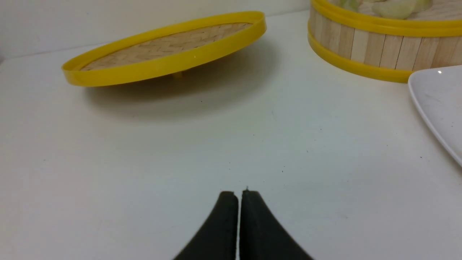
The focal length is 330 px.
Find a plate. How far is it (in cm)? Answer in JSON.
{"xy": [162, 58], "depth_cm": 30.4}
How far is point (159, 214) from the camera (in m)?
0.277
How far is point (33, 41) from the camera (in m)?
0.506
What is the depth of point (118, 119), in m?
0.380
